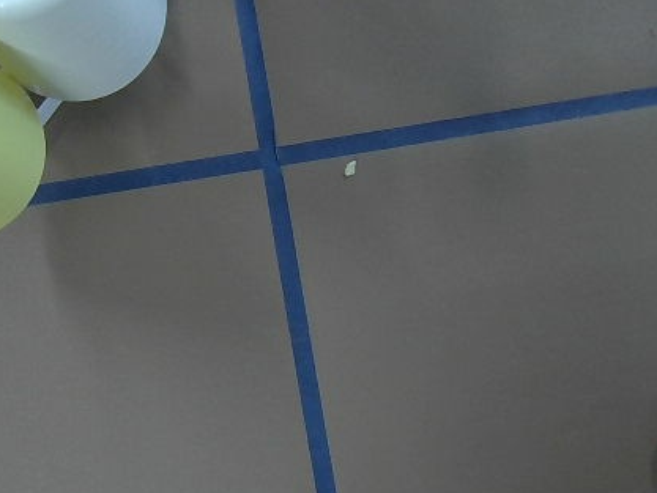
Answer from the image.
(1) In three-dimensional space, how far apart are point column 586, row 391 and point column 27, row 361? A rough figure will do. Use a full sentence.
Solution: Point column 586, row 391 and point column 27, row 361 are 28 centimeters apart.
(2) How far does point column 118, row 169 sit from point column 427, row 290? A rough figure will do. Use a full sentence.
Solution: The direct distance between point column 427, row 290 and point column 118, row 169 works out to 17 centimeters.
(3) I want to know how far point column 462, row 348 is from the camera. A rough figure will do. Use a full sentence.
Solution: Point column 462, row 348 lies at roughly 37 centimeters from the camera.
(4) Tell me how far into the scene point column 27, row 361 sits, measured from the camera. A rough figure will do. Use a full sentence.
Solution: Point column 27, row 361 lies at roughly 35 centimeters from the camera.
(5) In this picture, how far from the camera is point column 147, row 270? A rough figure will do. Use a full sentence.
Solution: Point column 147, row 270 has a depth from the camera of 36 centimeters.
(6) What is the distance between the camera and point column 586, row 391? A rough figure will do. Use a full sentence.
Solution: Seen from the camera, point column 586, row 391 lies at a depth of 38 centimeters.
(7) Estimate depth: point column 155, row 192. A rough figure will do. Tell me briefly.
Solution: The depth of point column 155, row 192 is 36 centimeters.
